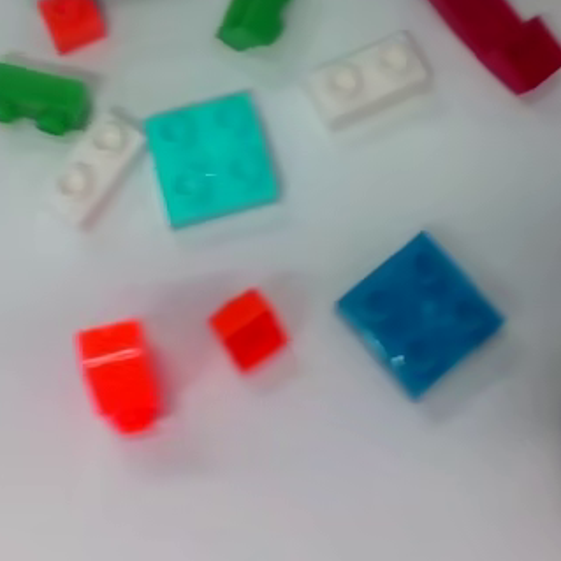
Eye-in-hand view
> Is the claim 'the blue block at <419, 310> is not on the right side of the photo' correct?
No.
> If a spotlight sweeping sideways lit the cyan block at <210, 159> first and then the blue block at <419, 310>, which way was it moving, left or right?
Right.
